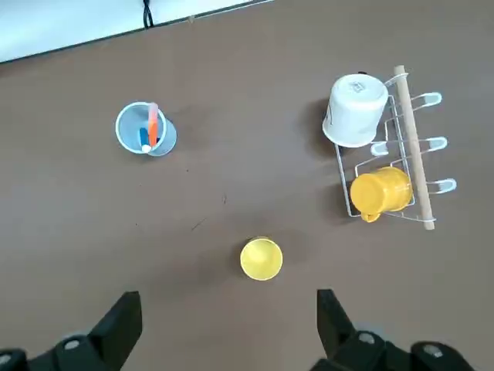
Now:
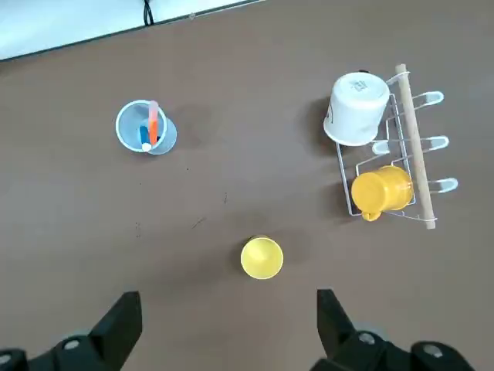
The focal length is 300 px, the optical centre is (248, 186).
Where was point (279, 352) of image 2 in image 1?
[279, 353]
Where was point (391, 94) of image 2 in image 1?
[390, 96]
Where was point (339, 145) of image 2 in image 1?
[338, 147]
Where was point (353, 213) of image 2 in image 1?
[353, 214]
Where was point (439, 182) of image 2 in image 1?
[438, 183]
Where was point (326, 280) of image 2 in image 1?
[326, 281]
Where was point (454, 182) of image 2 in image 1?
[452, 183]
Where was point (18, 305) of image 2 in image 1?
[18, 307]
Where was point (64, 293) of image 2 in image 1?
[64, 294]
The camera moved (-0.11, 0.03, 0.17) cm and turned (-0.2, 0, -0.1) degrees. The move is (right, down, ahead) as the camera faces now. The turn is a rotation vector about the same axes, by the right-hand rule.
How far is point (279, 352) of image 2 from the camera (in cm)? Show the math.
Same point in image 1: (279, 353)
Lens distortion: small
Corrected for the turn = (279, 353) rotated by (0.2, 0, 0.1) degrees = (279, 352)
Disparity in x = 279 - 279 = 0 px, too small to triangulate
Estimated depth ≈ 62.5 cm
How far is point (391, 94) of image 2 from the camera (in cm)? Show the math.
Same point in image 1: (390, 96)
Lens distortion: small
Corrected for the turn = (390, 96) rotated by (0.2, 0, 0.1) degrees = (390, 95)
Disparity in x = 390 - 391 = -1 px, too small to triangulate
Estimated depth ≈ 60.0 cm
